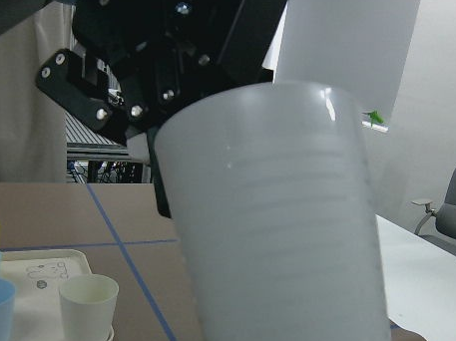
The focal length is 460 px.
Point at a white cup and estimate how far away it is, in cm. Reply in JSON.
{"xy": [262, 162], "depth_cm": 16.7}
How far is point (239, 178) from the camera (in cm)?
16.7
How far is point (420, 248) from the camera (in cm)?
152.2
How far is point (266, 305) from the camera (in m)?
0.166
